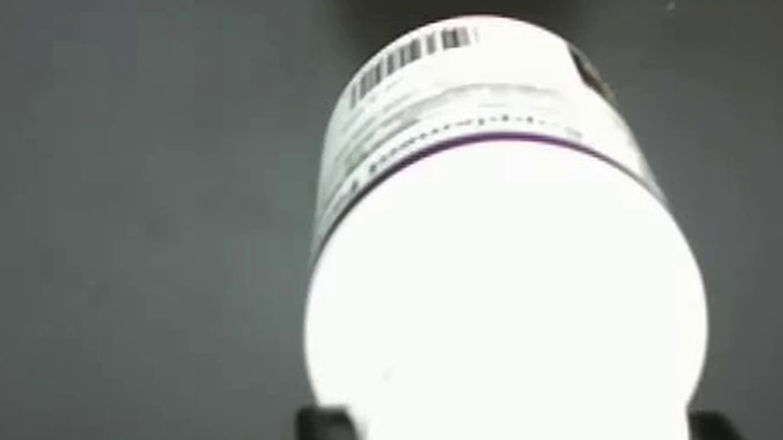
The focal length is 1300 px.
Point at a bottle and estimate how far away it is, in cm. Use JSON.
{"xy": [508, 267], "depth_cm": 16.0}
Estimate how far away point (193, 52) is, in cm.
29.7
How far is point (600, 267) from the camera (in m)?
0.162
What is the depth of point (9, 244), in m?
0.324
